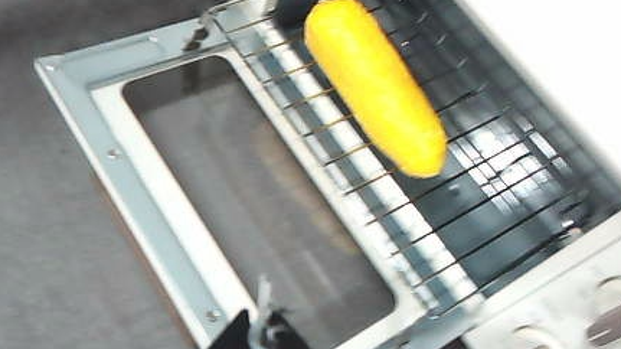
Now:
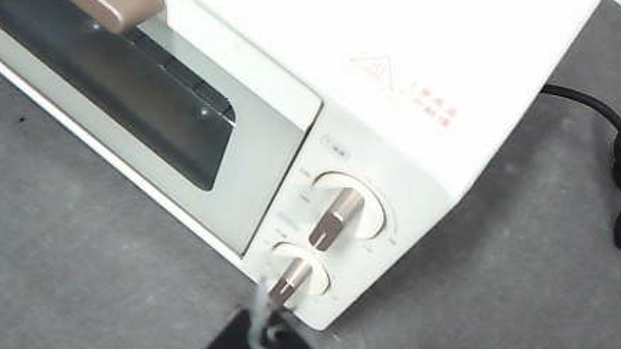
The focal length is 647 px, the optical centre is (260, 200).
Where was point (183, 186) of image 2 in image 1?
[439, 249]
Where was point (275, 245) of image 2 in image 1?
[521, 327]
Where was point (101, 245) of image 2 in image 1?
[341, 279]
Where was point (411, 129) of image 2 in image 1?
out of view
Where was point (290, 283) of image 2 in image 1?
out of view
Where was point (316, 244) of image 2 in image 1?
[591, 338]
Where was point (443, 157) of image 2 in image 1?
out of view
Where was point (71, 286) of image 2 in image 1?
[310, 305]
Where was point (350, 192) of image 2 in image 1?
out of view
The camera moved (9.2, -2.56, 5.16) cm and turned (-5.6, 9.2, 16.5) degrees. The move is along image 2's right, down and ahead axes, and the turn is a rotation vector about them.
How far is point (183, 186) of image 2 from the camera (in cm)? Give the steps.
In image 1: (439, 249)
Lens distortion: small
With the camera's turn undone = (439, 249) rotated by (5.6, -9.2, -16.5) degrees = (330, 149)
Shift in x = 330 - 183 = 147 px
Pixels from centre = 330 - 260 = 70 px
Depth = (focal length · move right - pixels from centre · move ahead) / shift = (647 · 9.2 - 70 · 5.16) / 147 = (5952.4 - 361.2) / 147 = 5591.2 / 147 = 38.0 cm
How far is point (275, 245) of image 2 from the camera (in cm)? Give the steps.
In image 1: (521, 327)
Lens distortion: small
With the camera's turn undone = (521, 327) rotated by (5.6, -9.2, -16.5) degrees = (421, 198)
Shift in x = 421 - 275 = 146 px
Pixels from centre = 421 - 260 = 161 px
Depth = (focal length · move right - pixels from centre · move ahead) / shift = (647 · 9.2 - 161 · 5.16) / 146 = (5952.4 - 830.76) / 146 = 5121.64 / 146 = 35.1 cm
